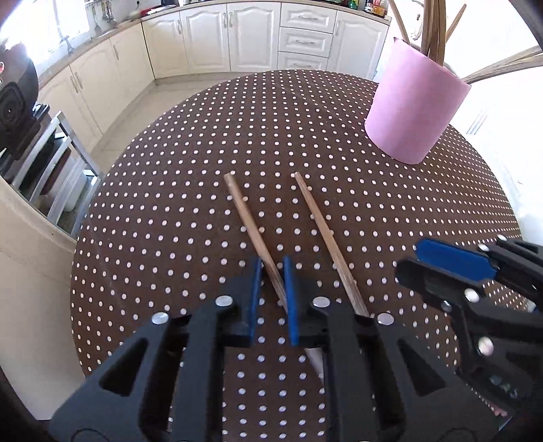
estimated depth of the surface at (360,312): 10.8 cm
the pink cup @ (414,109) to the brown dotted table @ (170,204) dist: 21.0 cm
camera depth of the brown dotted table @ (170,204): 14.2 cm
